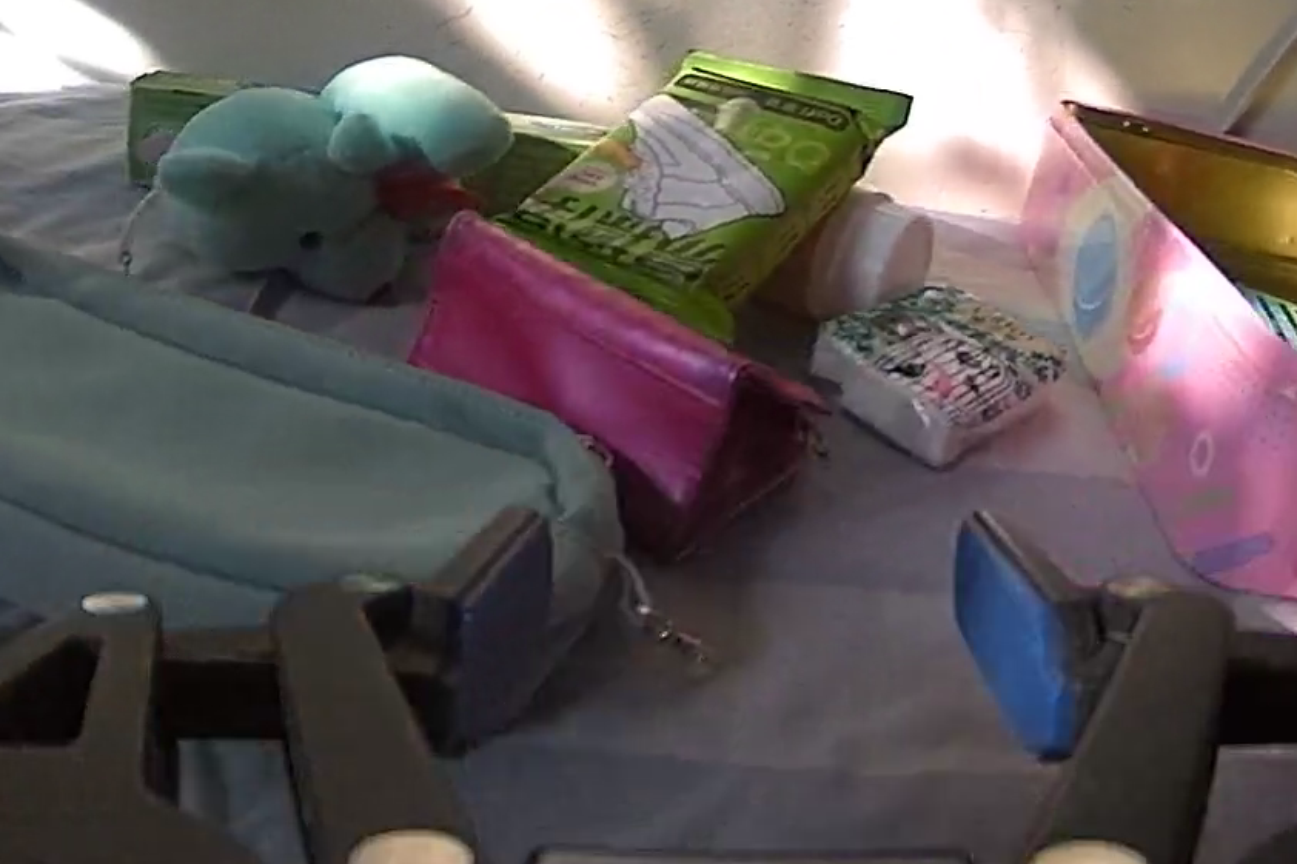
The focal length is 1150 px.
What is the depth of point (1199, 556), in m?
0.30
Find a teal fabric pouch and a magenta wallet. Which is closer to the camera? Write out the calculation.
Teal fabric pouch: pixel (53, 427), depth ≈ 21.7 cm
Magenta wallet: pixel (695, 427), depth ≈ 26.2 cm
Depths: 21.7 < 26.2
Closer to the camera: teal fabric pouch
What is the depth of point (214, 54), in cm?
49.6
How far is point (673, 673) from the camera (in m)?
0.23
